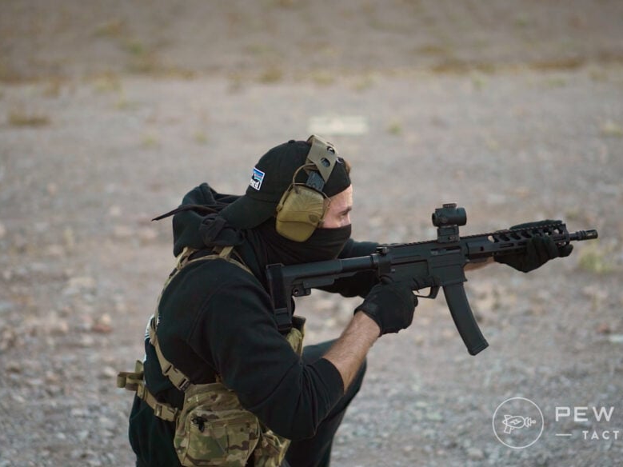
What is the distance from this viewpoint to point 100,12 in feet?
72.2

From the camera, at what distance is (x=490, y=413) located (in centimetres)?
448

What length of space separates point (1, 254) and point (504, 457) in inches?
195

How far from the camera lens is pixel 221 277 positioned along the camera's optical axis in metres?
2.66

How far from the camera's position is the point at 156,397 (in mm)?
2949

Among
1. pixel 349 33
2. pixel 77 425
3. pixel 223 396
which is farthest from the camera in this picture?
pixel 349 33

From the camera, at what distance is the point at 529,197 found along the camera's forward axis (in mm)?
8600

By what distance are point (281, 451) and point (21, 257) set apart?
4774 millimetres

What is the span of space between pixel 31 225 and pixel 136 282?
1.89 metres

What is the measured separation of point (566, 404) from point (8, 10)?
48.6ft

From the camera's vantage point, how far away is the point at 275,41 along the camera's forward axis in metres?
24.3

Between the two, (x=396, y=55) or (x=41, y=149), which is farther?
(x=396, y=55)

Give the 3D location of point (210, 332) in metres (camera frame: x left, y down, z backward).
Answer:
(0.34, 0.33, -2.61)

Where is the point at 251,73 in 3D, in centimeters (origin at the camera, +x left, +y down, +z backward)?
(155, -411, -1984)

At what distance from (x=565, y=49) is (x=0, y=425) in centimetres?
2227

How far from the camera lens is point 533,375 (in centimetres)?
493

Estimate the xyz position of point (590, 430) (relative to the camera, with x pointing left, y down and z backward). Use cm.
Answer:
(-152, 107, -424)

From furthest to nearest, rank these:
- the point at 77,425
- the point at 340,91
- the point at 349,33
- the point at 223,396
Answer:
the point at 349,33 → the point at 340,91 → the point at 77,425 → the point at 223,396

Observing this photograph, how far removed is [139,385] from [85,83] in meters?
14.1

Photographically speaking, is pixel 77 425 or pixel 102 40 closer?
pixel 77 425

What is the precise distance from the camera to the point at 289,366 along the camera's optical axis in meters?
2.60

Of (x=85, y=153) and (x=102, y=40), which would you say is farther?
(x=102, y=40)

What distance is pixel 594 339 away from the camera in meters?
5.46
